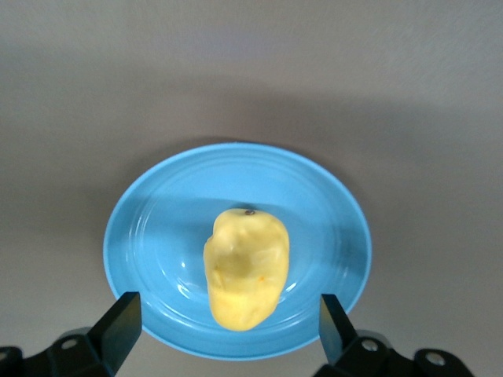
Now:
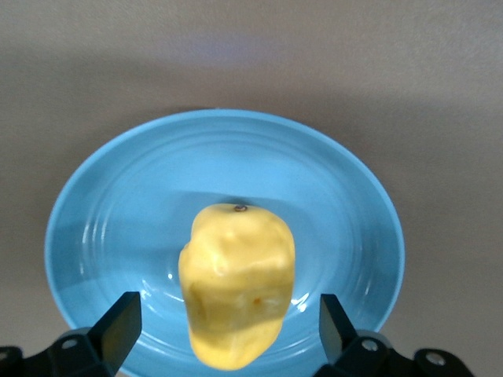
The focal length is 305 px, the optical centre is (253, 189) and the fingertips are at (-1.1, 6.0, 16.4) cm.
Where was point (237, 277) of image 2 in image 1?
[247, 262]
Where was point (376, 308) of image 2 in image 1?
[351, 288]
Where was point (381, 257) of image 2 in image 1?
[355, 250]
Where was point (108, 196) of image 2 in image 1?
[148, 203]
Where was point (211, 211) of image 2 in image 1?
[229, 214]
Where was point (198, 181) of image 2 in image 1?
[218, 191]
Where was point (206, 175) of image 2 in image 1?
[224, 187]
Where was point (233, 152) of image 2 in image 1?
[244, 170]
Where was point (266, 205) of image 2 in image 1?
[267, 209]
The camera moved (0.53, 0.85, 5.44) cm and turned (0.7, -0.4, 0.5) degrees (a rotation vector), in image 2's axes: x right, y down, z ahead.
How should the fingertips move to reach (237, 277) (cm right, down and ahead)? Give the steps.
Same point in image 1: (247, 262)
Lens distortion: small
Corrected for the turn = (247, 262) rotated by (-0.7, 0.4, -0.5) degrees = (250, 266)
Shift in x = 250 - 237 = 13 px
Pixels from centre = 250 - 253 = -3 px
Depth = (focal length * move right - pixels from centre * move ahead) / shift = (305 * 0.53 - (-3) * 5.44) / 13 = (161.65 - (-16.32)) / 13 = 177.97 / 13 = 13.7 cm
Right of the camera = (x - centre x) * depth / focal length = (237 - 253) * 13.7 / 305 = -0.7 cm
Down from the camera = (y - centre y) * depth / focal length = (277 - 189) * 13.7 / 305 = 4.0 cm
From the fingertips = (right, down, depth) - fingertips = (-0.7, 4.0, 13.7) - (-1.1, 6.0, 16.4) = (0.4, -2.0, -2.7) cm
Between the fingers? no
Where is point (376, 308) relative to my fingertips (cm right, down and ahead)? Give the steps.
Same point in image 1: (351, 288)
Lens distortion: small
Corrected for the turn = (351, 288) rotated by (-0.7, 0.4, -0.5) degrees = (355, 291)
Shift in x = 355 - 376 = -21 px
Pixels from centre = 355 - 253 = 102 px
Depth = (focal length * move right - pixels from centre * move ahead) / shift = (305 * 0.53 - 102 * 5.44) / (-21) = (161.65 - 554.88) / (-21) = -393.23 / (-21) = 18.7 cm
Right of the camera = (x - centre x) * depth / focal length = (376 - 253) * 18.7 / 305 = 7.5 cm
Down from the camera = (y - centre y) * depth / focal length = (308 - 189) * 18.7 / 305 = 7.3 cm
From the fingertips = (right, down, depth) - fingertips = (7.5, 7.3, 18.7) - (-1.1, 6.0, 16.4) = (8.6, 1.3, 2.3) cm
Between the fingers? no
